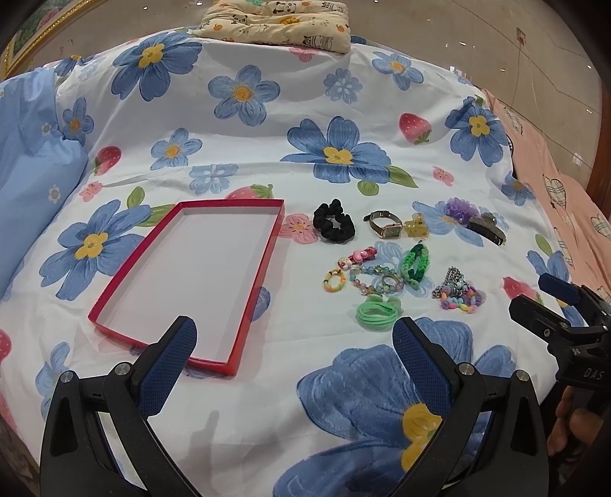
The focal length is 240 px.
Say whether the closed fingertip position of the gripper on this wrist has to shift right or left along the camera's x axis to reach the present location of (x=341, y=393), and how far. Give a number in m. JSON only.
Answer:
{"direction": "right", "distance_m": 0.039}

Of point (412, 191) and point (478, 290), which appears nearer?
point (478, 290)

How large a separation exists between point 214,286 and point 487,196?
2.414 feet

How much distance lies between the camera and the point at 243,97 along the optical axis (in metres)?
0.492

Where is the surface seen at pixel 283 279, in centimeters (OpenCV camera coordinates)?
(-1.3, 3.4, 29.2)

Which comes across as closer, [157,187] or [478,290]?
[478,290]

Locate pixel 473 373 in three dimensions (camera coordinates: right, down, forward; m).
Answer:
(0.063, 0.043, 0.057)

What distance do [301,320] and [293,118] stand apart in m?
0.517

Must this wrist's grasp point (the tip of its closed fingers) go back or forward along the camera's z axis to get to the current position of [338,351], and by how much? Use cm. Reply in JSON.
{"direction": "forward", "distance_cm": 8.1}

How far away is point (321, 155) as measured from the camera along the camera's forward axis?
0.558 metres

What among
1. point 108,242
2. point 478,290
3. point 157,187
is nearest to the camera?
point 478,290

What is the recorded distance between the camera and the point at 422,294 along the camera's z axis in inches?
10.65

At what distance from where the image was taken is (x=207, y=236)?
0.366 meters

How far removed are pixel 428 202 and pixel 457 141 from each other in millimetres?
351

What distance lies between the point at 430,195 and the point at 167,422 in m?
0.608

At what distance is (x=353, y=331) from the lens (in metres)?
0.227

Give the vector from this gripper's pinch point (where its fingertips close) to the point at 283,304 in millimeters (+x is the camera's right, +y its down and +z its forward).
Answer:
(-12, 25, 130)

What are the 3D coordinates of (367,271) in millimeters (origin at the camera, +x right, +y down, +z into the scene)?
(97, 26, 301)

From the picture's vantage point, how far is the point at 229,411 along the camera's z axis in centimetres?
14.7

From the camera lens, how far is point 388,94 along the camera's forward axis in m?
0.538

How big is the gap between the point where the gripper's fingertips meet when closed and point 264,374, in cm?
10.6

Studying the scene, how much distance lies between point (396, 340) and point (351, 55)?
72.2cm

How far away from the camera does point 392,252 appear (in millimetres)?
329

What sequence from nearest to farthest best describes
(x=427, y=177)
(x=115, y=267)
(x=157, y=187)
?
(x=115, y=267) < (x=157, y=187) < (x=427, y=177)

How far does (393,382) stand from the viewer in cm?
17.2

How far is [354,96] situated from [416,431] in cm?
71.6
